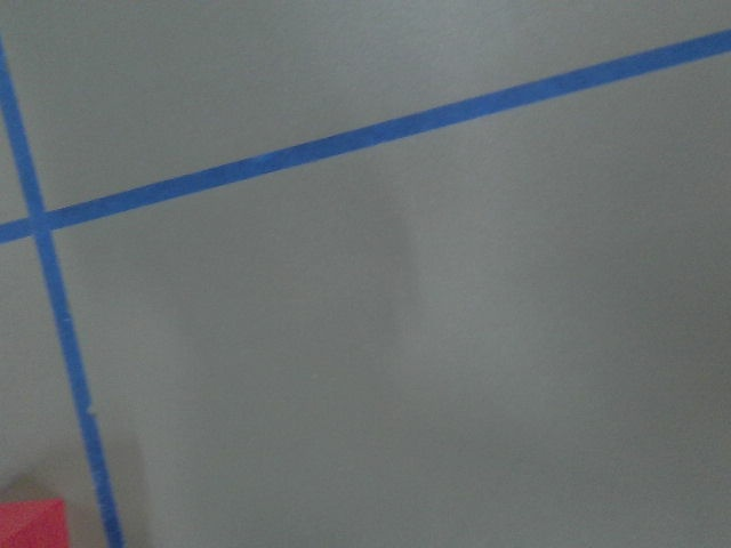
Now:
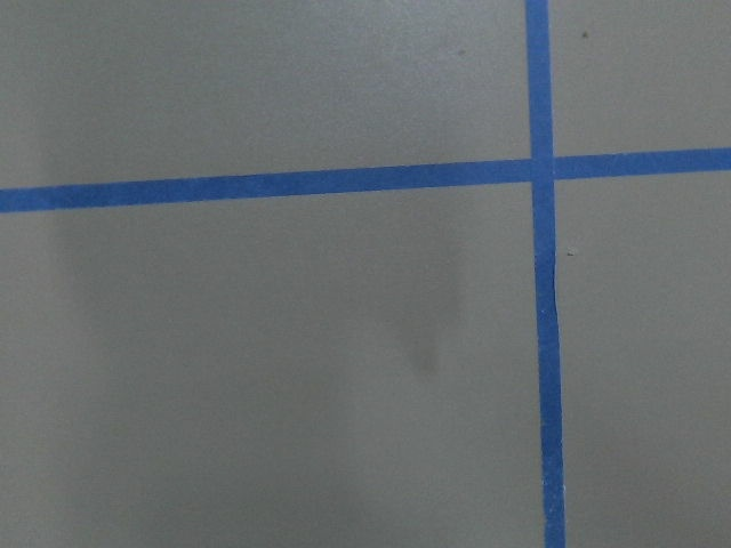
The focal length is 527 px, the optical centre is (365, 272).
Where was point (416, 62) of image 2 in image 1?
out of view
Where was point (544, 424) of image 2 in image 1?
out of view
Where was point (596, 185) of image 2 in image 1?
out of view
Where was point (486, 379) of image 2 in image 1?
out of view
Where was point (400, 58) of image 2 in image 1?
out of view
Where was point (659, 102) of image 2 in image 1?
out of view
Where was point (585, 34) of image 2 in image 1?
out of view
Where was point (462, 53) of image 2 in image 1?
out of view
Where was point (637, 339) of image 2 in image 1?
out of view
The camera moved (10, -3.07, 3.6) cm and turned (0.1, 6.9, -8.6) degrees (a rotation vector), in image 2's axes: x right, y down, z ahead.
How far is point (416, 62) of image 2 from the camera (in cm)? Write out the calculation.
Match in image 1: out of view, so can't triangulate
Depth by eye: about 23.4 cm
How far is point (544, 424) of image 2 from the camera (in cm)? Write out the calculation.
Match in image 1: out of view, so can't triangulate
Depth by eye: about 24.8 cm
